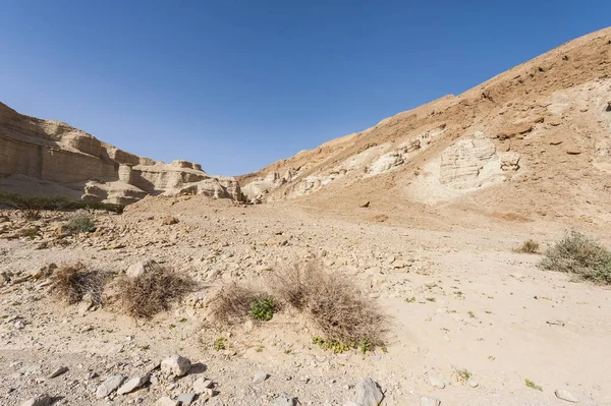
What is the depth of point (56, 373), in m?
2.977
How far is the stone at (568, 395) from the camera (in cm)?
264.1
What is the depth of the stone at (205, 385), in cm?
278.2
